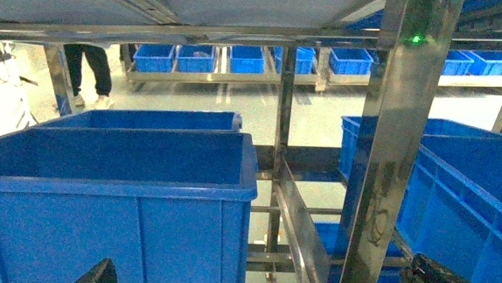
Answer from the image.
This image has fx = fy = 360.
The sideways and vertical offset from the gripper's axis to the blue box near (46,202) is 0.231 meters to the left and 0.165 meters down.
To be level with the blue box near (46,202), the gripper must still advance 0.280 meters.
